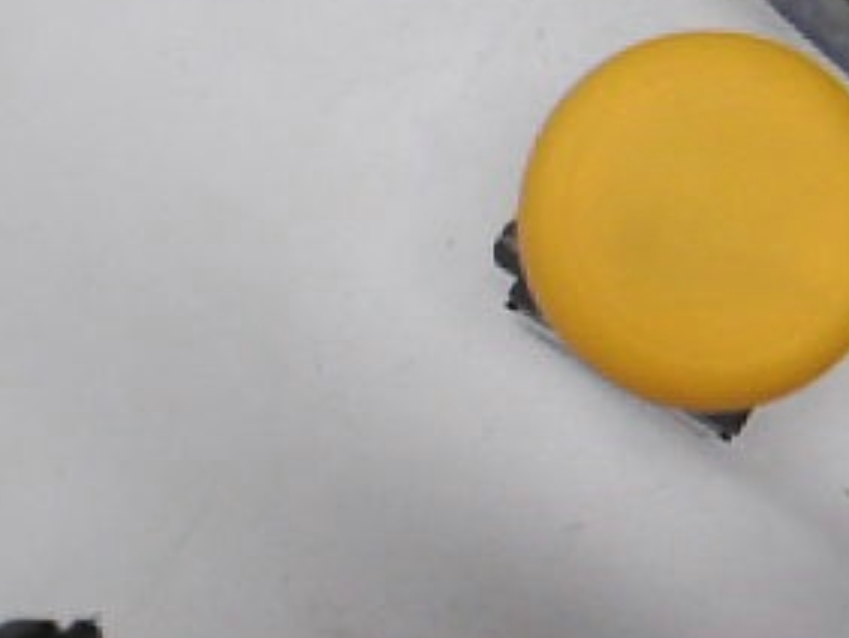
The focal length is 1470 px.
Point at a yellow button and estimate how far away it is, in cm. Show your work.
Location: (709, 212)
Edges: (625, 387), (792, 53)
Apparent span = √((792 − 625)² + (387 − 53)²) = 373 px
Physical span ≈ 3.7 cm
Distance from the camera = focal length × physical span / apparent span = 1470 × 3.7 / 373 = 14.6 cm
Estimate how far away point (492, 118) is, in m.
0.22
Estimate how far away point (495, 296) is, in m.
0.22
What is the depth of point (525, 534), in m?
0.22
